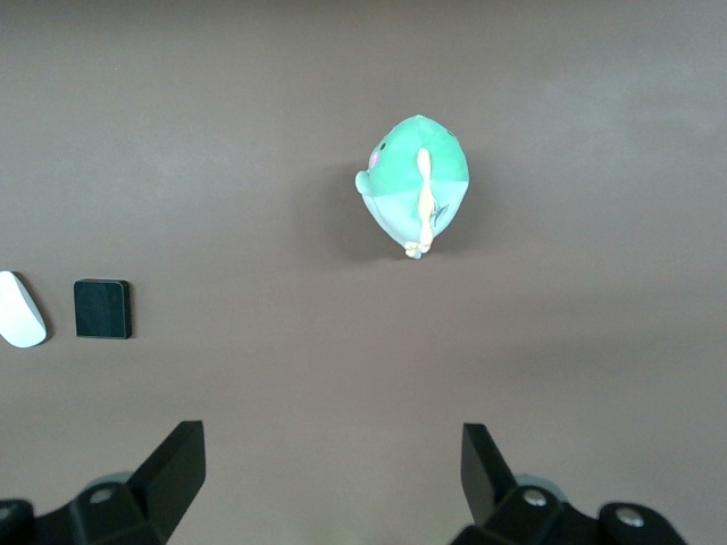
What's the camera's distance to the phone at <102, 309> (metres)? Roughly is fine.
Around 0.62 metres.

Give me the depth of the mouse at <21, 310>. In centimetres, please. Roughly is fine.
It's 63 centimetres away.

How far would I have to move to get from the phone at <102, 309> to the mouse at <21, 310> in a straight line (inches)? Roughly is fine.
About 5 inches apart.

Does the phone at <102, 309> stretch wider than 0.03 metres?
Yes

